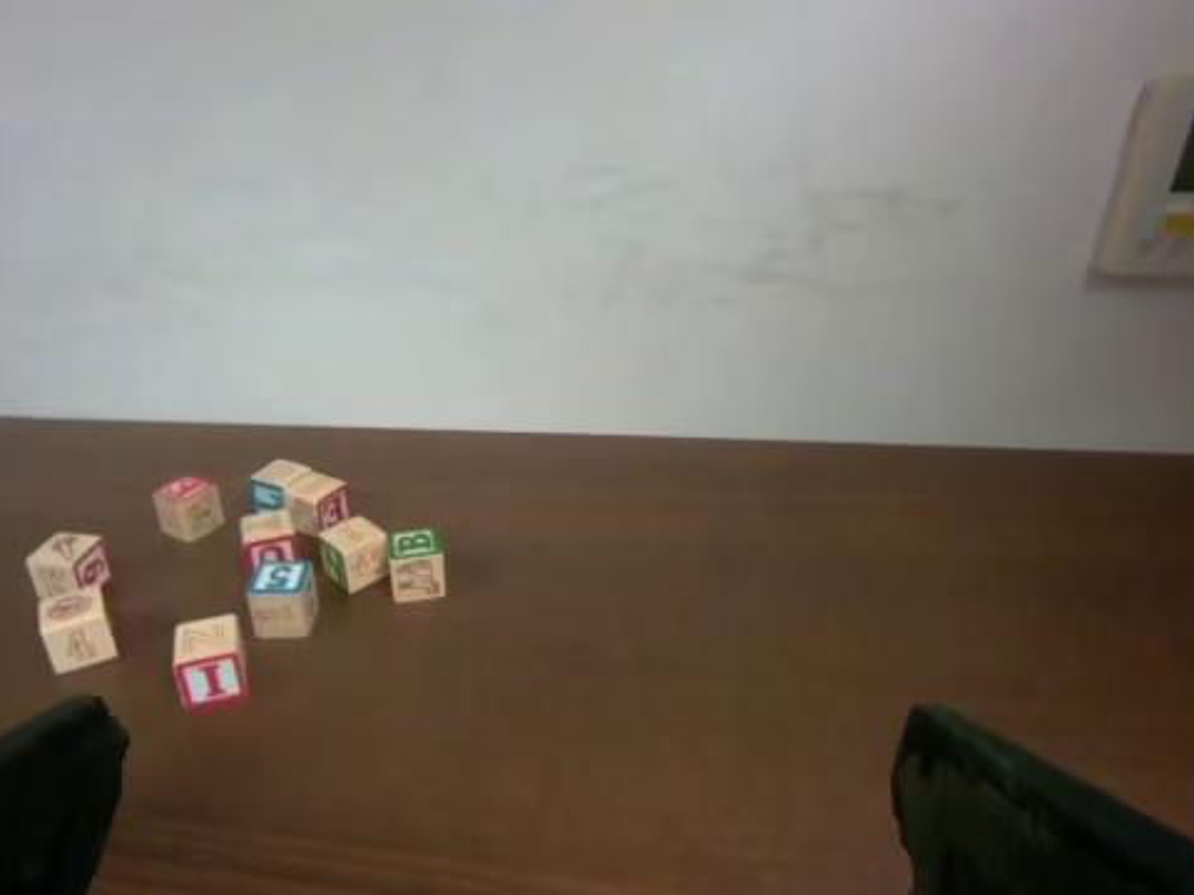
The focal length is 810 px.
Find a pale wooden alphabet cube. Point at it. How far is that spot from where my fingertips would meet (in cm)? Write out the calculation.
Where the fingertips would meet: pixel (501, 741), depth ≈ 9.5 cm
Pale wooden alphabet cube: pixel (75, 630), depth ≈ 41.2 cm
Forward = object depth - fingertip depth = 41.2 - 9.5 = 31.7 cm
Right of the fingertips ≈ -21.9 cm
Down from the fingertips ≈ 6.0 cm
Distance = √(forward² + right² + down²) = √(31.7² + (-21.9)² + 6.0²) = 39.0 cm
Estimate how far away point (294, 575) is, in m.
0.442
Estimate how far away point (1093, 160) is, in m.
0.526
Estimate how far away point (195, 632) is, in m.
0.401
